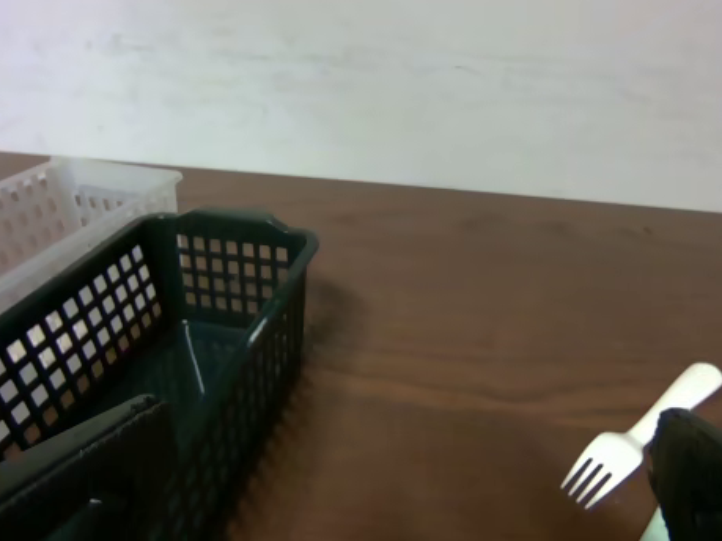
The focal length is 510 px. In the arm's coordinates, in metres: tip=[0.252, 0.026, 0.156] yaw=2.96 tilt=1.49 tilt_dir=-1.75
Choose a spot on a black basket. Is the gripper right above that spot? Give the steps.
Black basket: pixel (98, 353)
Where the gripper would land: below the picture
Gap right in the picture ≈ -0.190 m
Gap up in the picture ≈ 0.169 m
Picture right, in the arm's axes = (cos(yaw), sin(yaw)) = (cos(2.96), sin(2.96)) = (-0.984, 0.181)
Picture up, in the arm's axes = (-sin(yaw), cos(yaw)) = (-0.181, -0.984)
Move = gap right × picture right + gap up × picture up = -0.190 × (-0.984, 0.181) + 0.169 × (-0.181, -0.984) = (0.156, -0.201) m
New position = tip + move = (0.252, 0.026) + (0.156, -0.201) = (0.408, -0.175) m
Distance to move = √(0.156² + (-0.201)²) = 0.254 m
Lined up (within 0.02 m)? 0.254 ≥ 0.02, so no
